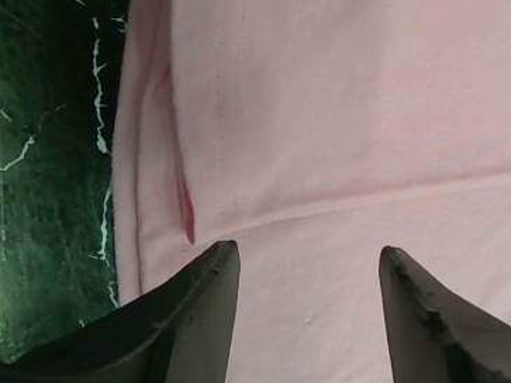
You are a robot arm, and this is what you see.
Which side would I find the pink cloth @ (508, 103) on relative to my fingers, left or right? Answer in JSON.
Answer:
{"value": "right"}
If the hand keeps moving straight where it points, how far until the fingertips are level with the pink cloth, in millimeters? A rough figure will do. Answer in JSON.
Answer:
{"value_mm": 99}
